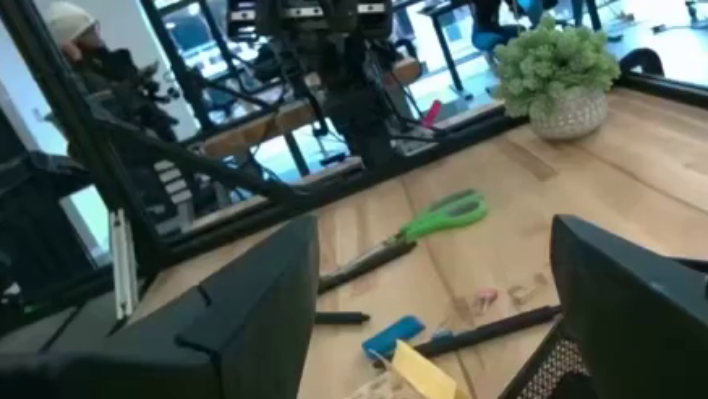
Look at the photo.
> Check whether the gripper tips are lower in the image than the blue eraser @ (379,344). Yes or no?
No.
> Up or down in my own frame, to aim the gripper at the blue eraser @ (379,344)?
Down.
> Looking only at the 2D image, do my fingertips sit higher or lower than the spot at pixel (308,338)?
Higher.
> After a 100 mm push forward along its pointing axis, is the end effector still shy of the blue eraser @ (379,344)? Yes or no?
Yes.
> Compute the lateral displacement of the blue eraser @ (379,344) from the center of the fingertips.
Left 2.4 cm.
